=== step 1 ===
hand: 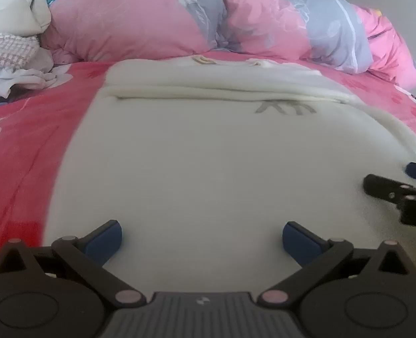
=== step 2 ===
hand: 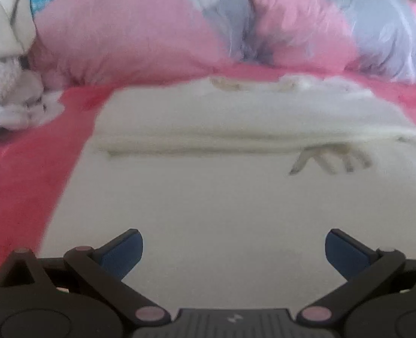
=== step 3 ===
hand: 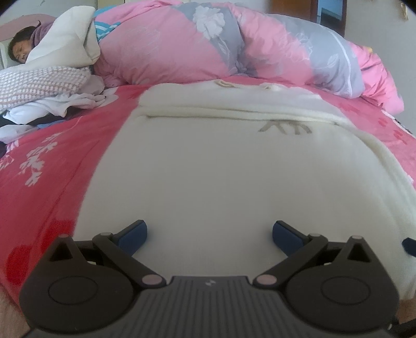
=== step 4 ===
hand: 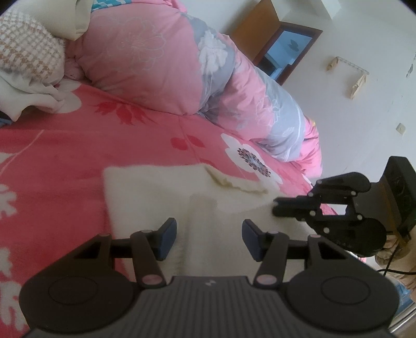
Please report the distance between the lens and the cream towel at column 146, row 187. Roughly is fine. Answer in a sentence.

The cream towel at column 146, row 187 sits about 0.19 m away.

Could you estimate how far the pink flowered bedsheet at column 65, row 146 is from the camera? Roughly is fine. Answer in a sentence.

The pink flowered bedsheet at column 65, row 146 sits about 0.18 m away.

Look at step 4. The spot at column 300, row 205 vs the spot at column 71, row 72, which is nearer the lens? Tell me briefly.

Looks like the spot at column 300, row 205.

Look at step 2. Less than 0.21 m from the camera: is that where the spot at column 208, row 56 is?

No.

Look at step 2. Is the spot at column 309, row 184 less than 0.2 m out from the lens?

No.

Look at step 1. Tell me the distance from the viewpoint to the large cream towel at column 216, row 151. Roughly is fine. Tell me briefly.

About 0.22 m.

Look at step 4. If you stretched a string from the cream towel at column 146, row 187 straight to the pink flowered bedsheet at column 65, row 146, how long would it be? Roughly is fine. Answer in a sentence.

It comes to 0.12 m.

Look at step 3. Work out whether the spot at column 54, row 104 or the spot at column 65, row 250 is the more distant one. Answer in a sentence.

The spot at column 54, row 104 sits farther back.

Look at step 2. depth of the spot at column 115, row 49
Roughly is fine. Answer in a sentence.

Its depth is about 0.44 m.

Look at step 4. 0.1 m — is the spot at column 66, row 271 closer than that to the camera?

Yes.

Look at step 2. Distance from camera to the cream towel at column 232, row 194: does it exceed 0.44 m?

No.

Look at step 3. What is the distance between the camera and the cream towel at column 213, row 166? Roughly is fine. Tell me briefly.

Approximately 0.21 m.

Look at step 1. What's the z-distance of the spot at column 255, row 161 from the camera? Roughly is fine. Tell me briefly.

Approximately 0.21 m.

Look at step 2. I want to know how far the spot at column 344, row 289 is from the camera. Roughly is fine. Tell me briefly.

Somewhere near 0.07 m.

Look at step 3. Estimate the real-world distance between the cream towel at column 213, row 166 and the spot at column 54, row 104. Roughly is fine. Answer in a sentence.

It comes to 0.38 m.

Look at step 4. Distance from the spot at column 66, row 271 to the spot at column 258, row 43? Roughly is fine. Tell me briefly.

Just about 3.01 m.

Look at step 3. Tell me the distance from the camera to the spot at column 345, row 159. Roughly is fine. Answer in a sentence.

The depth is 0.22 m.

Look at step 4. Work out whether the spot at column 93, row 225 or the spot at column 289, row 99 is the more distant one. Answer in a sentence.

That would be the spot at column 289, row 99.

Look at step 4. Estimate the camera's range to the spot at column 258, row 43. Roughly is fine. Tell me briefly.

Somewhere near 2.22 m.

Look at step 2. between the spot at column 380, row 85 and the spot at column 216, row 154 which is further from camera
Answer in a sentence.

The spot at column 380, row 85 is deeper.

